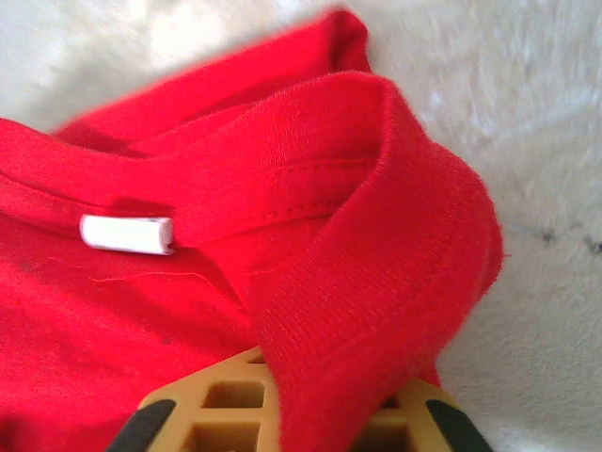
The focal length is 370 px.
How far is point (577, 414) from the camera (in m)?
0.084
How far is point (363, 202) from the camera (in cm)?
6.9
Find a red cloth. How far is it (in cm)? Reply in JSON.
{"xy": [340, 242], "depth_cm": 6.9}
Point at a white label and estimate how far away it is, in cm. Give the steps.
Location: (149, 235)
Edges: (126, 250), (127, 217)
Size in pixels = √((127 - 126)² + (250 - 217)²) = 33 px
Actual size ≈ 1.0 cm
Distance from the camera = focal length × actual size / size in pixels = 370 × 1.0 / 33 = 11.2 cm
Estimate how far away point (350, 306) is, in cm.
6.2
